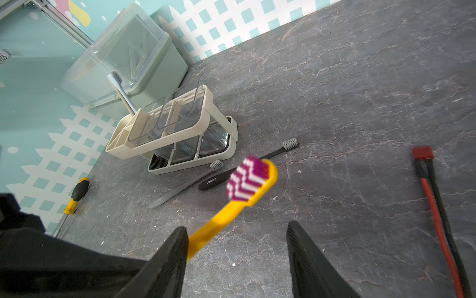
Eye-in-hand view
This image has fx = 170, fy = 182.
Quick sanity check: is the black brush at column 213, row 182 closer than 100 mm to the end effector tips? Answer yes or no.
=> no
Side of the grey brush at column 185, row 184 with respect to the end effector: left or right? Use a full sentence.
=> The grey brush at column 185, row 184 is positioned to the gripper's left.
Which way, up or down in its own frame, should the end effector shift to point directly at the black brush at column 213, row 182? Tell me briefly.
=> Go down.
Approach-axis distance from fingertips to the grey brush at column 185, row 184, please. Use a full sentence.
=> The fingertips would draw level with the grey brush at column 185, row 184 after a forward move of 196 mm.
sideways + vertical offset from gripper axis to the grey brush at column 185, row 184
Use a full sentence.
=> It's 97 mm left and 124 mm down in the gripper's frame.
